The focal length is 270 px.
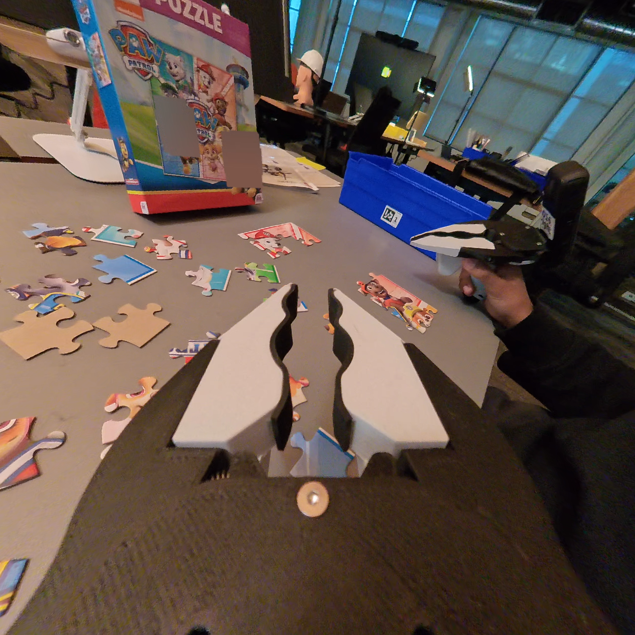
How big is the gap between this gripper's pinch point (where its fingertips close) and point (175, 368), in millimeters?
123

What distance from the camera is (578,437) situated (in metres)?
0.230

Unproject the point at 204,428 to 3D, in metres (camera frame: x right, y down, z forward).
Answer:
(-0.028, 0.028, 0.067)

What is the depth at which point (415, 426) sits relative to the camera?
0.221 ft

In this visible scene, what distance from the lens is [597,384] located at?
344 millimetres

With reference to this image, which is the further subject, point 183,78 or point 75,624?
point 183,78

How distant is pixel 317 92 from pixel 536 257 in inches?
134.13

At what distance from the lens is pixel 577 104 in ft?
15.005

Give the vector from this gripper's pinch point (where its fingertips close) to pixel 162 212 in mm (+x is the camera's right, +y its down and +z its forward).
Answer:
(-186, -112, 167)

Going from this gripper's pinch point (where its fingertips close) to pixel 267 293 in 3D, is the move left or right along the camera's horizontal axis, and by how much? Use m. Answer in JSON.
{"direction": "left", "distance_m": 0.055}

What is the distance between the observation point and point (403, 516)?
0.157 ft

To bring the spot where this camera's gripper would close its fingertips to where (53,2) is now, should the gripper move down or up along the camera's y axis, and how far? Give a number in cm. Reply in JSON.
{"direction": "up", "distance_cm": 28.2}

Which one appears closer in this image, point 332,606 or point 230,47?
point 332,606

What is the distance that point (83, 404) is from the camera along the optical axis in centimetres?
16.0

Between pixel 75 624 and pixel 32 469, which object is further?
pixel 32 469

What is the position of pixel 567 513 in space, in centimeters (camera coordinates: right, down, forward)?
(17.2, 13.5, 18.3)

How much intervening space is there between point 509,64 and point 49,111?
22.700 ft

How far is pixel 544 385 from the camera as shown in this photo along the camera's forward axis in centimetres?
37.5

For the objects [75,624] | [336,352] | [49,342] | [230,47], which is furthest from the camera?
[230,47]

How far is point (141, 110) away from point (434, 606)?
0.402 m

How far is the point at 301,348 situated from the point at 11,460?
184 mm

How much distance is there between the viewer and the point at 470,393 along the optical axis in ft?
0.905

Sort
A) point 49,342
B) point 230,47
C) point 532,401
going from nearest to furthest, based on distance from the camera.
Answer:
point 49,342 → point 230,47 → point 532,401

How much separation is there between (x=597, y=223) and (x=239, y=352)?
291.0cm

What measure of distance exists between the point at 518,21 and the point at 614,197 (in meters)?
4.793

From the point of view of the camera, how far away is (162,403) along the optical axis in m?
0.073

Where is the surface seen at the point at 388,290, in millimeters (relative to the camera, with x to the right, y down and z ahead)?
(102, -38, 382)
